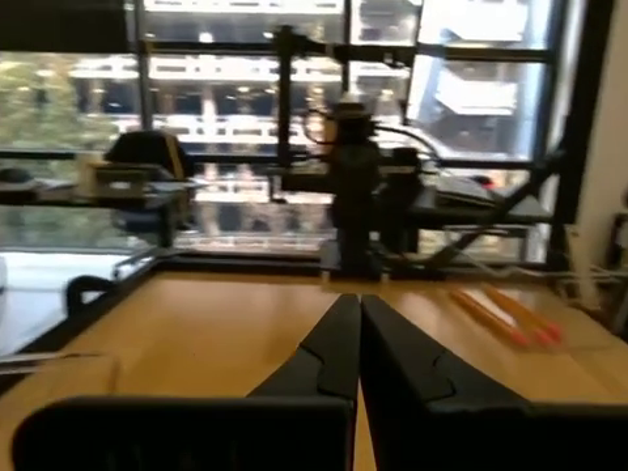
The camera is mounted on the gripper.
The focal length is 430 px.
Ranking the point at x=312, y=39 and the point at x=121, y=143 by depth, the farther comes out as the point at x=121, y=143.
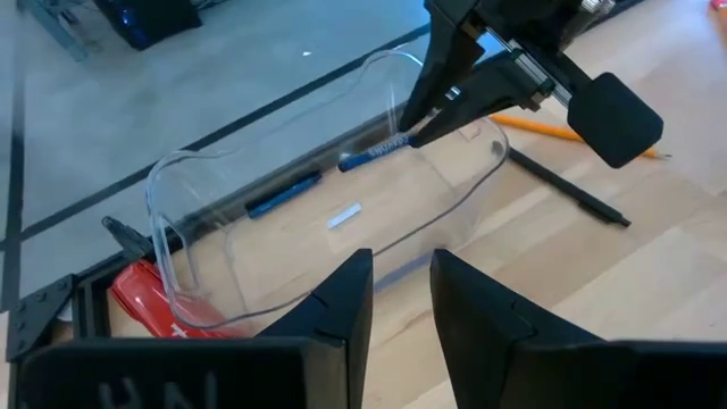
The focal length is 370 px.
Ranking the point at x=337, y=261 and the point at x=235, y=53 by depth, the farther comes out as the point at x=235, y=53.
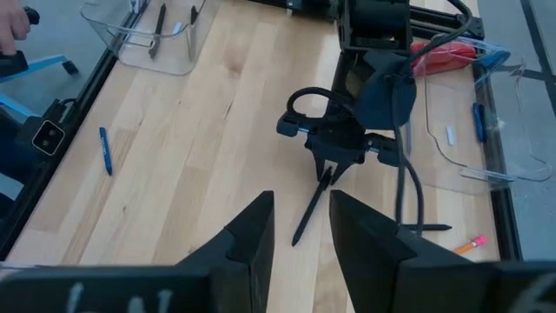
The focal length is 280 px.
Ranking the point at x=88, y=240 and the point at x=450, y=207 by depth, the farther comes out as the point at x=450, y=207.
